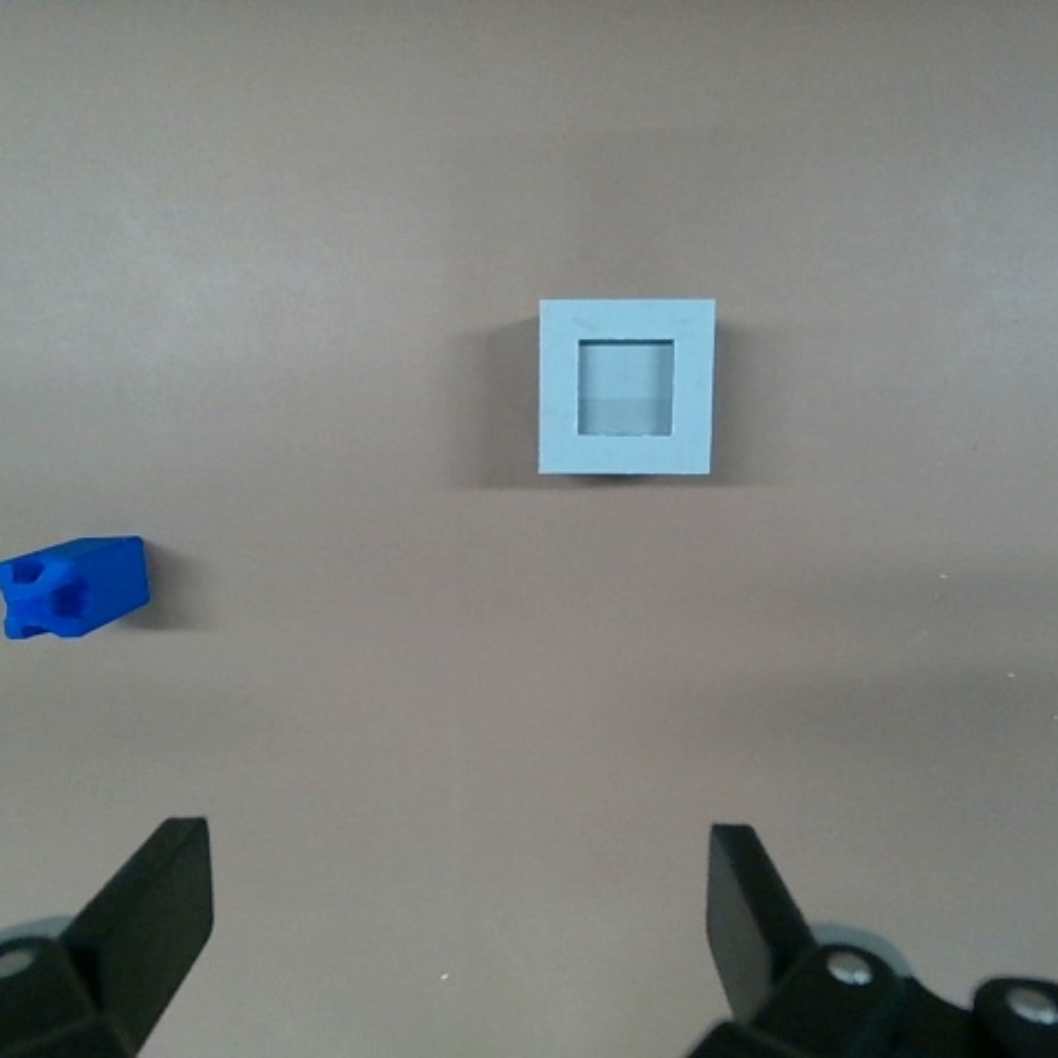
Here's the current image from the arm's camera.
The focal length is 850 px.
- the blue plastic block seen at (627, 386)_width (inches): 3.5
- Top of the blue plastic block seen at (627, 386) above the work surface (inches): 3.1
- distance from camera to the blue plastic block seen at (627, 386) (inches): 17.9
